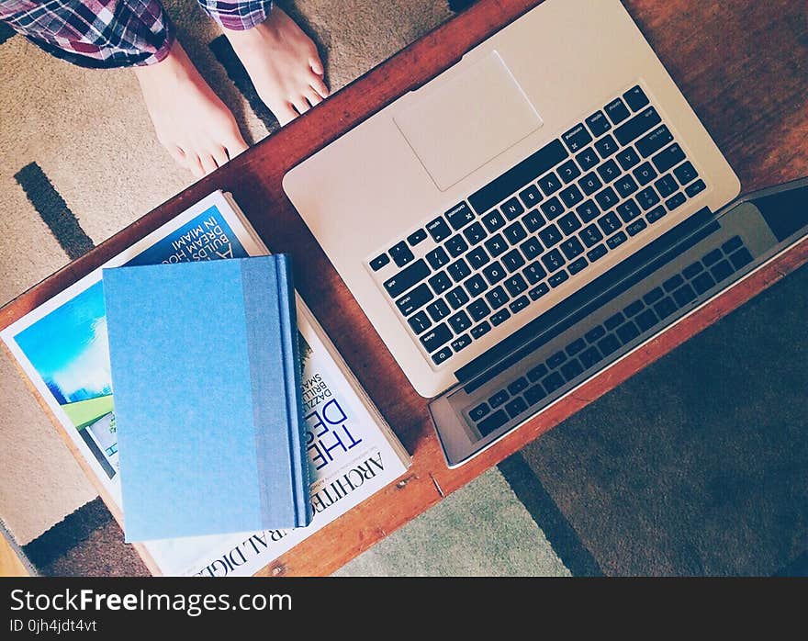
1. the black key at pixel [518, 176] vs the laptop keyboard, which is bigger irl
In real life, the laptop keyboard.
2. Not the length, the width: how wide is the laptop trackpad in millimeters?
Best guess: 104mm.
3. Give me the range from the camera to the blue hardcover book. I need it in millimeters.
627mm.
